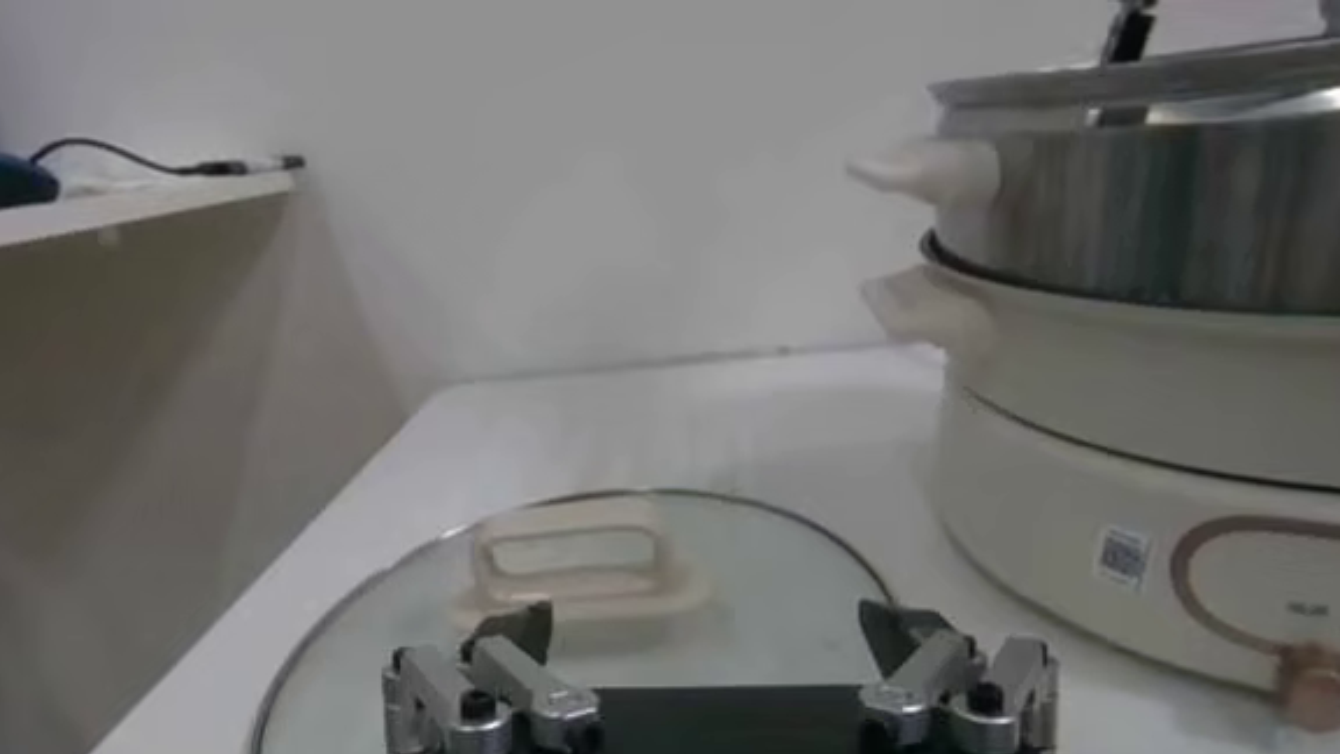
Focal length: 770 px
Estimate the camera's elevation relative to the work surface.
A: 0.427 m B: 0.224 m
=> B
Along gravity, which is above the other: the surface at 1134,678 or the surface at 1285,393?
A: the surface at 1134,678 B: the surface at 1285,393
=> B
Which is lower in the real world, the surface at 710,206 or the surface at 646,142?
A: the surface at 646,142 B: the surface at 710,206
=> B
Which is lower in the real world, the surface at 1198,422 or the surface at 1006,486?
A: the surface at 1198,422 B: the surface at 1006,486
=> B
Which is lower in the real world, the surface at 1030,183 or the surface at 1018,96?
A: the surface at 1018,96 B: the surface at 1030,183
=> B
